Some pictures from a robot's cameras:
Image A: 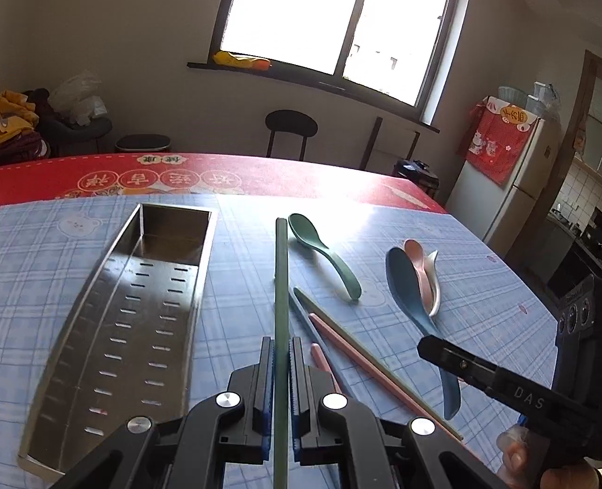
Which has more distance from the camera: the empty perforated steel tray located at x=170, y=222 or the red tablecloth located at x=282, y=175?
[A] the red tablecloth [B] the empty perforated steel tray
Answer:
A
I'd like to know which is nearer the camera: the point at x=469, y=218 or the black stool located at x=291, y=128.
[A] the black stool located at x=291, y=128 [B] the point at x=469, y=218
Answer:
A
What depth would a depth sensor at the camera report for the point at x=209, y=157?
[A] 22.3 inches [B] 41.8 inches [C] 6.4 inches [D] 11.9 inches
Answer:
A
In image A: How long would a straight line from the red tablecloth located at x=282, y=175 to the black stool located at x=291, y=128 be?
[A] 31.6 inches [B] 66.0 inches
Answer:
A
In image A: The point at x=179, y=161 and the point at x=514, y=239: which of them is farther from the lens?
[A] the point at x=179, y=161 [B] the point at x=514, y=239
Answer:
B
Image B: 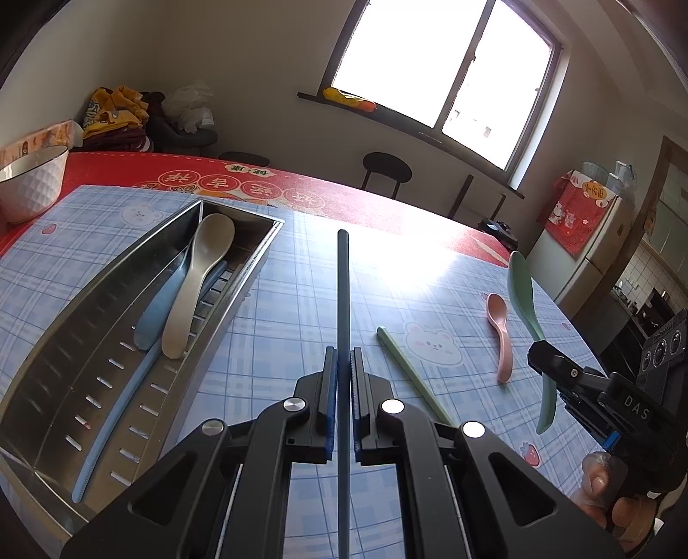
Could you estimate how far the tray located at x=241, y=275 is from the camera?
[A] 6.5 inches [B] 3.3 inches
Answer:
A
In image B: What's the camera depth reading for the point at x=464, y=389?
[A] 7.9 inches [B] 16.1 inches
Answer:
A
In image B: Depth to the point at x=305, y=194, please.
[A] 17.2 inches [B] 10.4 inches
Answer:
A
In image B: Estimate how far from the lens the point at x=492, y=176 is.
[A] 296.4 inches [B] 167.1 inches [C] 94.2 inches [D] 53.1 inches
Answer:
D
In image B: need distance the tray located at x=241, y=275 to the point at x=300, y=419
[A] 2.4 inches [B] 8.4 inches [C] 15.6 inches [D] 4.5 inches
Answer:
D
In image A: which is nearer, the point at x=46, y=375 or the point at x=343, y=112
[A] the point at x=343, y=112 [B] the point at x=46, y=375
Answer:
B
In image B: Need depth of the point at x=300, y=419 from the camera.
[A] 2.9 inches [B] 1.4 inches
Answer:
A
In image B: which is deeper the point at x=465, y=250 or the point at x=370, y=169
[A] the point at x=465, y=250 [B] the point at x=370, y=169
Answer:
B
